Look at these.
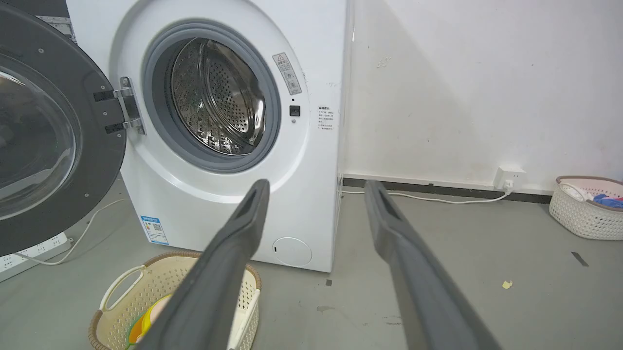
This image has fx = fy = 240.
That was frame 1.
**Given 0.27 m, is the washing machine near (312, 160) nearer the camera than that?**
No

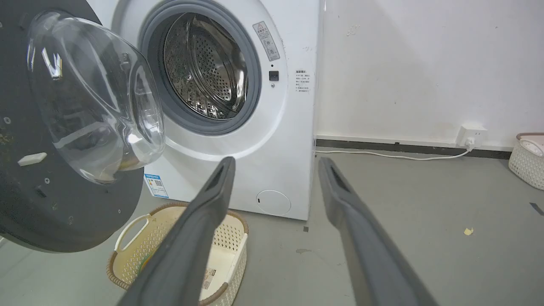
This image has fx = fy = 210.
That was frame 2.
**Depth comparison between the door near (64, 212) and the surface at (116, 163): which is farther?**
The surface at (116, 163)

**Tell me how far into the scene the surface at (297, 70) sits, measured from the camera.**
Roughly 0.443 m

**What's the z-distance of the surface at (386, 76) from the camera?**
Roughly 0.877 m

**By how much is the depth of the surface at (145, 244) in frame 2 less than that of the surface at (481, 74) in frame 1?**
0.280 m

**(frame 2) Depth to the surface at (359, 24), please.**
Roughly 0.806 m

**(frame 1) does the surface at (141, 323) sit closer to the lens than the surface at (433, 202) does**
Yes

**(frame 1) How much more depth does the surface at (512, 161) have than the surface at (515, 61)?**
Roughly 0.150 m

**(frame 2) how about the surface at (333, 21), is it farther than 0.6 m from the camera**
Yes

